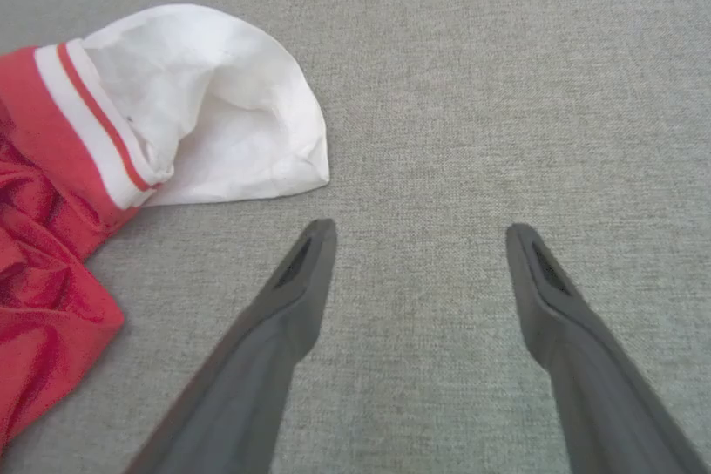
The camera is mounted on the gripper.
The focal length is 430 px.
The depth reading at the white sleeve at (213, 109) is 0.17 m.
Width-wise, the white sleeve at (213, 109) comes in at 0.06 m.
